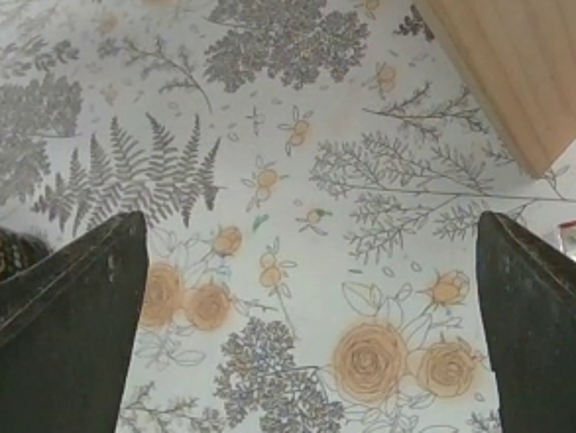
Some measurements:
**Question:** distance camera point (288, 404)
[cm] Round it. Leave out the unit.
**Answer:** 42

**Question:** Is distance camera to point (4, 22) smaller than 80 centimeters? Return a boolean.
**Answer:** True

**Question:** Estimate how far from the lens point (315, 172) is. [cm] Round it. Leave out the unit.
**Answer:** 45

**Question:** Which one is deeper in the image, point (95, 357) or point (172, 292)?
**Answer:** point (172, 292)

**Question:** Depth to point (319, 239), please. [cm] Round it. Leave out the unit.
**Answer:** 44

